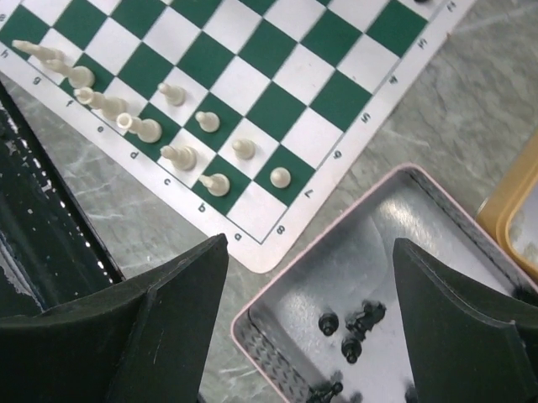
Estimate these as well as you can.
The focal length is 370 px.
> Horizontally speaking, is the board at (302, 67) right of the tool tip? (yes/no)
No
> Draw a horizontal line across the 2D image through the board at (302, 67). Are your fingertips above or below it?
Below
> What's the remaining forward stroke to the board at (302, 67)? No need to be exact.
19 centimeters
